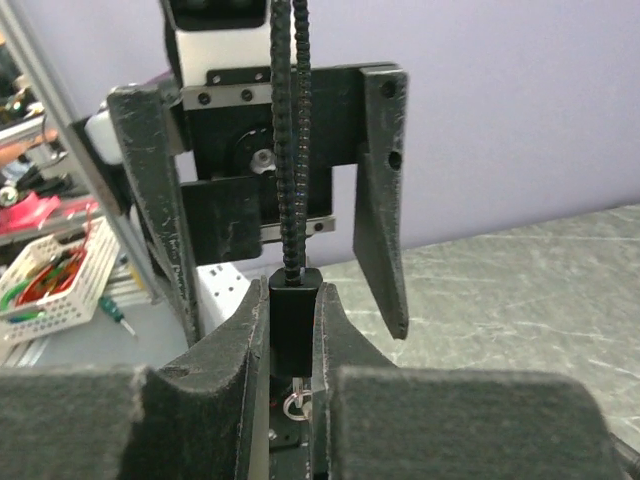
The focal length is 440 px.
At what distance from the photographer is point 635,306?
612 mm

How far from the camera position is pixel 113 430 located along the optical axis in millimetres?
34

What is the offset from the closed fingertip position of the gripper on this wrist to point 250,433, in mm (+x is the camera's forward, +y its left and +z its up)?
(-73, 5, -16)

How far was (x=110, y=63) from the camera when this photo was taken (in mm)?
646

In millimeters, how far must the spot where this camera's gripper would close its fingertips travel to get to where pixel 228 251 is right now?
92

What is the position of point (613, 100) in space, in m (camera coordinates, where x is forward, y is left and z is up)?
(0.721, -0.489, 0.233)

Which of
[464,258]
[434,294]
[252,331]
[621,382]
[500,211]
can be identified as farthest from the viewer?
[500,211]

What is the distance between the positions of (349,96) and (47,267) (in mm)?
992

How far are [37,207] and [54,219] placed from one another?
103 mm

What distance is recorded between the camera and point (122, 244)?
77.7 centimetres

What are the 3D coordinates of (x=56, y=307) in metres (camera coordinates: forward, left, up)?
(0.796, 0.490, -0.126)

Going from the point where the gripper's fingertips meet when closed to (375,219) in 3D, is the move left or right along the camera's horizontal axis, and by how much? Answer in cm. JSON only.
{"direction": "right", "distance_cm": 3.3}

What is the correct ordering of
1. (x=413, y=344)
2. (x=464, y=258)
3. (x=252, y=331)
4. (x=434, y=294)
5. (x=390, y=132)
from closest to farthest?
(x=252, y=331) → (x=390, y=132) → (x=413, y=344) → (x=434, y=294) → (x=464, y=258)

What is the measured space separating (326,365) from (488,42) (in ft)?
2.33

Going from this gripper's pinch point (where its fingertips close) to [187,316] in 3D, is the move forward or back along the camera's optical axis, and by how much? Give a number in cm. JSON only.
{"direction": "forward", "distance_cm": 2.7}

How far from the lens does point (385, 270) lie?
19.8 centimetres

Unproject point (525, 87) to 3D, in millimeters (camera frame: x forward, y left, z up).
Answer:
(699, -332, 246)

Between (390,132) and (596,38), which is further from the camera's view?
(596,38)

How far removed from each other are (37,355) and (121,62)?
550 millimetres

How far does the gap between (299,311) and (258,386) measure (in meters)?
0.05

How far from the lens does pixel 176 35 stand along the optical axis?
0.606 ft

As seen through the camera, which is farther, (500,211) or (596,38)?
(500,211)

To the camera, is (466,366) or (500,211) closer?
(466,366)

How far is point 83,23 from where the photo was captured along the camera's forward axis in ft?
2.01

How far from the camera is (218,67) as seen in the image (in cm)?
19.6

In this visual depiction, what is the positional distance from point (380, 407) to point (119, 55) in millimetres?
738

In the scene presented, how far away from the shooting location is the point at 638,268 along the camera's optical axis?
669mm
